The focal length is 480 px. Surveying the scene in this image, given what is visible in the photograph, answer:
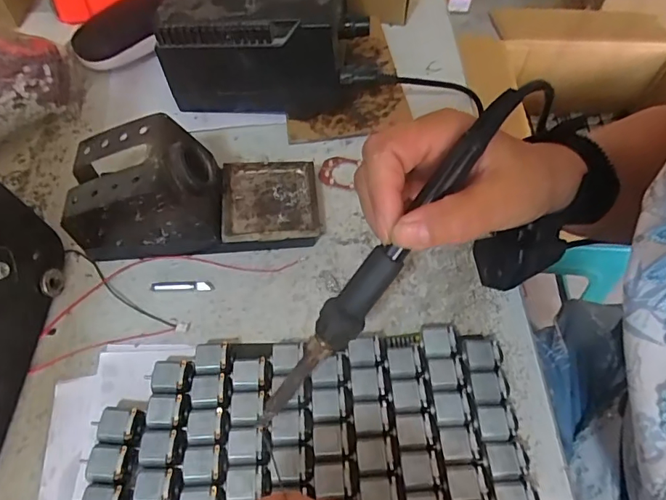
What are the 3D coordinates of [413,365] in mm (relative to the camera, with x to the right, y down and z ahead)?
(48, 69, 293)

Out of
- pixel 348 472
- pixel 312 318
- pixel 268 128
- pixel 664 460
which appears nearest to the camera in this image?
pixel 664 460

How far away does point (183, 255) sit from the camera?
34.2cm

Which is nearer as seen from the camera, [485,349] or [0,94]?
[485,349]

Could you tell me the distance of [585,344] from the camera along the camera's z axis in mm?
432

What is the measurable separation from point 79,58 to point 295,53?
21.5cm

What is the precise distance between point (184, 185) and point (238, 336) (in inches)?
4.03

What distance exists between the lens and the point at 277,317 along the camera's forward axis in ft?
1.053

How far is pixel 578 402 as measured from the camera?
402 mm

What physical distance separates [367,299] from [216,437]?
11.6 centimetres

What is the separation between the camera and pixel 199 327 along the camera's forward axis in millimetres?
314

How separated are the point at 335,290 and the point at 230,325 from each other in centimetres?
7.5

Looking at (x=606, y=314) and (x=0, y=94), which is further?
(x=606, y=314)

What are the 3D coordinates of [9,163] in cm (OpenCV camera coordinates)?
(-26.3, -7.0, 38.1)

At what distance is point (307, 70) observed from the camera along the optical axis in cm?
37.5

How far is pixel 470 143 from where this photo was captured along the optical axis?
221 millimetres

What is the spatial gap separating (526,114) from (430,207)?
664mm

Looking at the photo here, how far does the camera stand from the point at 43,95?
0.380 m

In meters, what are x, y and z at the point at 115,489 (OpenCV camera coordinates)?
(-0.114, 0.125, 0.250)

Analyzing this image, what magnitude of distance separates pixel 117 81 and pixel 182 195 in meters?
0.206

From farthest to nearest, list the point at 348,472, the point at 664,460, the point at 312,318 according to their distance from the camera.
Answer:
1. the point at 312,318
2. the point at 348,472
3. the point at 664,460

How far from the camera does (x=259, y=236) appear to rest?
1.098 ft
